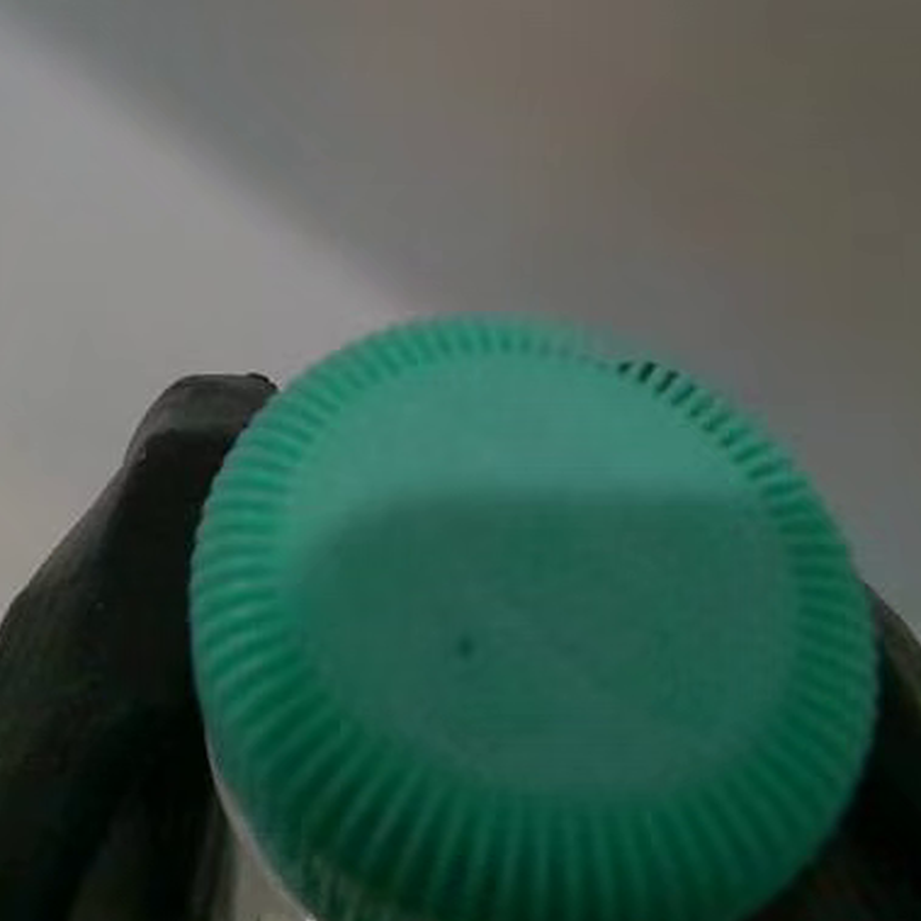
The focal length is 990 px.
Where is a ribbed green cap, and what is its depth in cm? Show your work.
Position in the image: (538, 642)
Opposite edges: (193, 625), (871, 625)
Apparent size = 871 - 193 = 678 px
True size ≈ 4.2 cm
Distance from the camera = focal length · true size / apparent size = 990 · 4.2 / 678 = 6.1 cm
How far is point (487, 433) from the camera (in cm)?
6.2
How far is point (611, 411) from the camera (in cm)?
6.4
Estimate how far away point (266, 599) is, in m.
0.057
